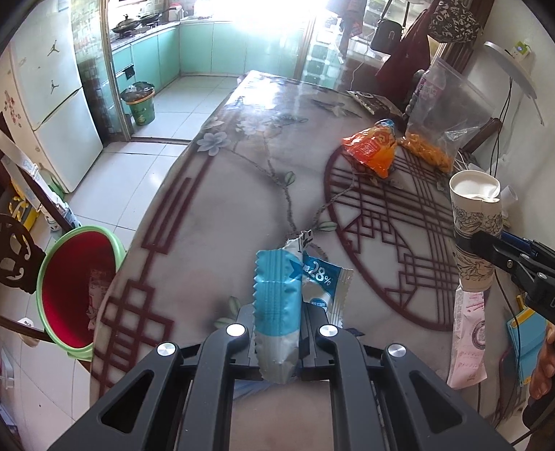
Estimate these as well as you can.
[request] I'm wondering how far pixel x=150, y=321 is from pixel x=157, y=79. Answer in inches. Number only.
[reply] 99.4
[request] In three-dimensional space, how far apart are pixel x=190, y=64 and pixel x=112, y=136, in inches? Number only.
[reply] 55.7
[request] How far away does pixel x=112, y=136 sit from the point where this was shot, in inches? Number only.
[reply] 53.1
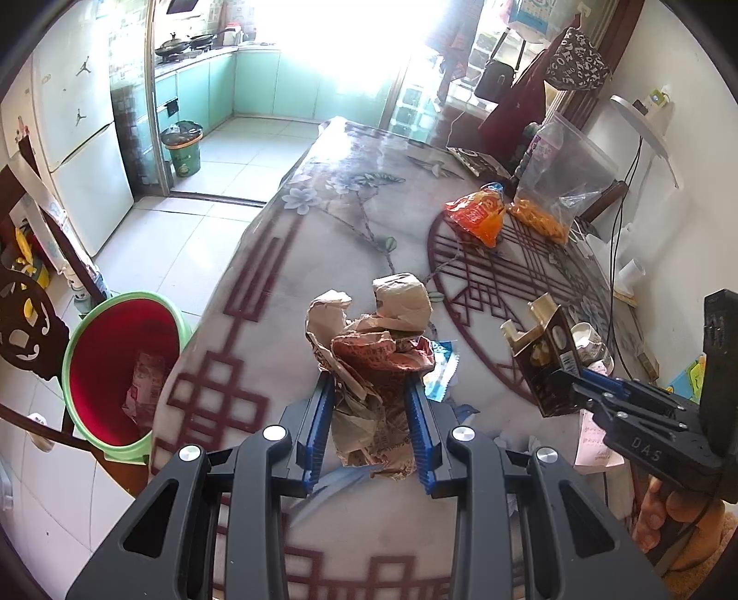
[request] I'm wondering how far pixel x=327, y=117 is from pixel x=207, y=433. Answer in inches. Number only.
[reply] 106.9
[request] In three-dimensional space, how far apart are pixel x=419, y=347 and pixel x=265, y=240, in inches? Number only.
[reply] 11.1
[request] How far away does pixel x=276, y=279 sit from the point where this was shot, in inches? Number only.
[reply] 12.0
